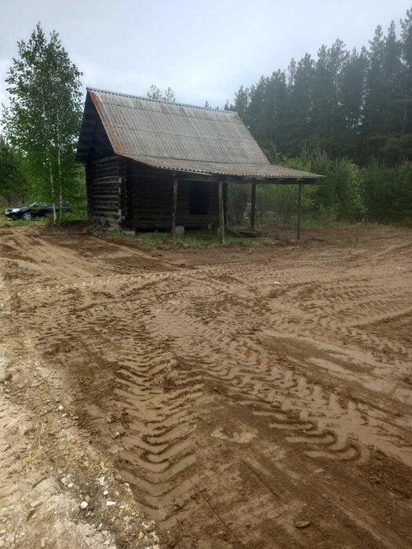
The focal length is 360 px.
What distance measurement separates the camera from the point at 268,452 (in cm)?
273

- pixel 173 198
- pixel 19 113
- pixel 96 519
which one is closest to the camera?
pixel 96 519

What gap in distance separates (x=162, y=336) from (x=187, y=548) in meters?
3.13

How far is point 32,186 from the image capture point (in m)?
18.1

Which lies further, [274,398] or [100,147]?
[100,147]

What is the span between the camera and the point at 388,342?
4.96 metres

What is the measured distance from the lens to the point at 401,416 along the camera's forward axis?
3.25 meters

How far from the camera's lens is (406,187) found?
2423cm

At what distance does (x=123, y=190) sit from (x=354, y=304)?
1171 cm

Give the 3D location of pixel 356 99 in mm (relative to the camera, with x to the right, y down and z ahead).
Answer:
(17321, -20072, 41656)

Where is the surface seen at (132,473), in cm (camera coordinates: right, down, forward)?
(-51, 138, 251)

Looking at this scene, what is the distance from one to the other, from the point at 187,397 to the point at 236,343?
57.5 inches

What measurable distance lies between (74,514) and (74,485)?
221 mm

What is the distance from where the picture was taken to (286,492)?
235 cm

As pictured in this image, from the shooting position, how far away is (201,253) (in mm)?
12266

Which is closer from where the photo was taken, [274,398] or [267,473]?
[267,473]

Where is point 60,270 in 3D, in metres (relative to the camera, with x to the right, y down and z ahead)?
(-3.61, -0.09, 8.95)

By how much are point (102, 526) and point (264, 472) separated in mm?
1093

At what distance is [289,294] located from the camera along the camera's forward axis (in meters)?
7.36

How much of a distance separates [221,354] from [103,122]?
1419cm

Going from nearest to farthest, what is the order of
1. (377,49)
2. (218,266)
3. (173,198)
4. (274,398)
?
(274,398), (218,266), (173,198), (377,49)

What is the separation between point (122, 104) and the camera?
17.2 meters

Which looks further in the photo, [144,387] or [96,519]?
[144,387]
